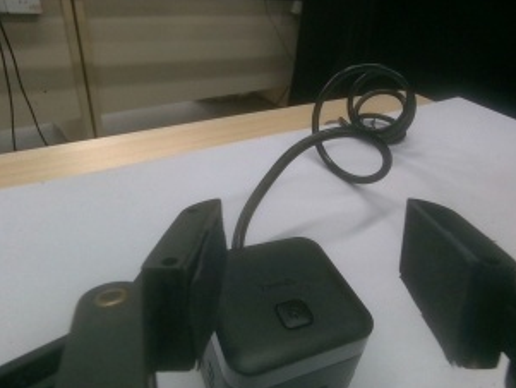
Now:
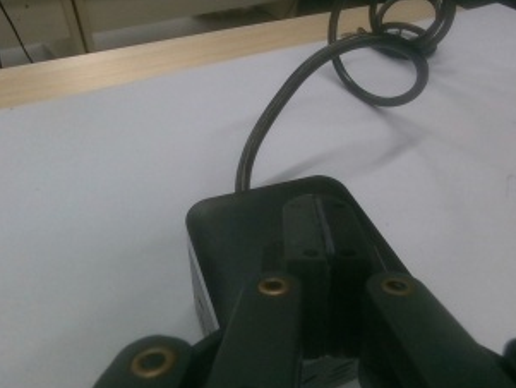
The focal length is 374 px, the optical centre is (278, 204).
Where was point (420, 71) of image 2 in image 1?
[385, 155]
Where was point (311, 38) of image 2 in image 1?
[298, 126]
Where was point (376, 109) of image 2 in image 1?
[353, 185]
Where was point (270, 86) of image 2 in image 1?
[262, 166]
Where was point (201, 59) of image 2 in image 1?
[203, 142]
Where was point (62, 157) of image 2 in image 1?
[83, 223]
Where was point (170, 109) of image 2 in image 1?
[176, 184]
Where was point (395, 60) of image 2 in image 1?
[369, 145]
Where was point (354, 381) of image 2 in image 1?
out of view
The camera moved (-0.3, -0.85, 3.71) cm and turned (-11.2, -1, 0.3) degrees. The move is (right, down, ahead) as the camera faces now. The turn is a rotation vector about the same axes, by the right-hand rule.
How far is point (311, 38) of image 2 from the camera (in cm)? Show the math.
Same point in image 1: (298, 126)
Lens distortion: small
Corrected for the turn = (298, 126) rotated by (11.2, 1, -0.3) degrees = (305, 45)
Shift in y = 45 - 38 = 7 px, too small to triangulate
Depth: about 39.8 cm
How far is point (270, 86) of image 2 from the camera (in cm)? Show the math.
Same point in image 1: (262, 166)
Lens distortion: small
Corrected for the turn = (262, 166) rotated by (11.2, 1, -0.3) degrees = (268, 90)
Shift in y = 90 - 86 = 4 px, too small to triangulate
Depth: about 29.1 cm
